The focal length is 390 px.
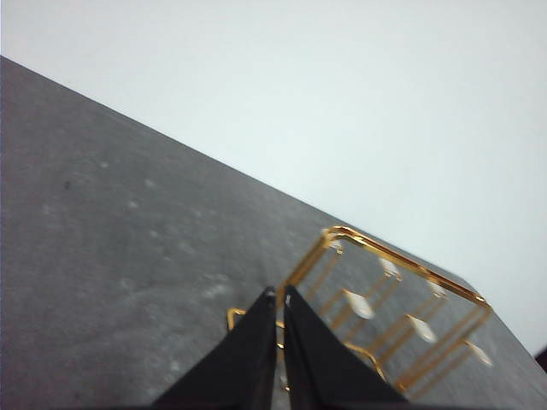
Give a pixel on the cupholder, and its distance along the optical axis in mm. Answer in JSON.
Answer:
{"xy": [401, 299], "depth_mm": 763}

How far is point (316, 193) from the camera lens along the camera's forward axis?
2.874 feet

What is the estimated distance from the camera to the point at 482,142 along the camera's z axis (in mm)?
876

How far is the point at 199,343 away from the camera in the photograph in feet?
1.260

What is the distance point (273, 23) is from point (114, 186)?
15.23 inches

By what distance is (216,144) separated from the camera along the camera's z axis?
0.764 meters

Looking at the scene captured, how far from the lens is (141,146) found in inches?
25.23

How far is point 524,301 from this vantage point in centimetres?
125.1

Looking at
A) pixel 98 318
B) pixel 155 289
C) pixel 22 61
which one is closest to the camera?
pixel 98 318

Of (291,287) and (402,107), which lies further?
(402,107)

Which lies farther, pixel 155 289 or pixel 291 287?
pixel 155 289

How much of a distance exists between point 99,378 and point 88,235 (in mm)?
165

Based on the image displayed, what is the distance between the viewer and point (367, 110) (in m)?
0.787

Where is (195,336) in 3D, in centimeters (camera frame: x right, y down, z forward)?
(-8.4, 13.1, 38.7)

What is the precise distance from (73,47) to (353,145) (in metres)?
0.540

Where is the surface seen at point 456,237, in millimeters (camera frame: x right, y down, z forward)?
(463, 83, 1021)

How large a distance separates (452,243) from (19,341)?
98.6 cm

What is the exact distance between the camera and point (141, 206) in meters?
0.509
